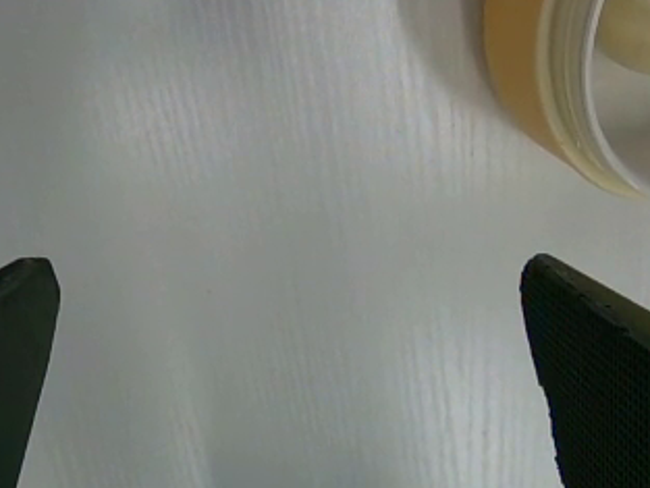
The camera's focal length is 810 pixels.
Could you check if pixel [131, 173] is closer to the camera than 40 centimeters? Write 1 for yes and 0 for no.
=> 1
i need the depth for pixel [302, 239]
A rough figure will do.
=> 28 centimeters.
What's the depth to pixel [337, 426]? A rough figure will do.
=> 32 centimeters.
